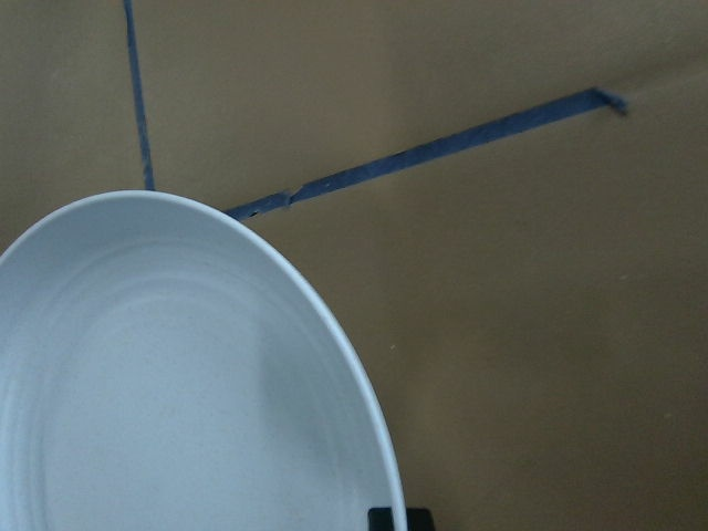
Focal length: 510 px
### How much farther off is the surface at (468, 254) than the surface at (113, 514)?
Options: 6.0 cm | 2.8 cm
6.0 cm

### What is the distance between the camera and the surface at (404, 444)?
Options: 28.1 cm | 202.4 cm | 54.3 cm | 104.8 cm
28.1 cm

### How far back from the lens is the surface at (44, 175)?
Options: 46.0 cm | 96.2 cm
46.0 cm

### At what distance from the camera does the surface at (127, 121) appear?
Options: 23.6 cm | 40.5 cm | 69.5 cm | 13.7 cm
40.5 cm

### What's the distance from my viewpoint to the surface at (605, 310)?
Options: 23.4 cm | 32.8 cm | 45.9 cm
23.4 cm

### Judge whether the surface at (80, 491) lies more than 10 cm away from the camera.
Options: No | Yes
Yes

### Measure the straight-line distance from the surface at (44, 175) to the surface at (468, 254).
Options: 39.7 cm | 7.3 cm | 22.6 cm | 12.8 cm
39.7 cm

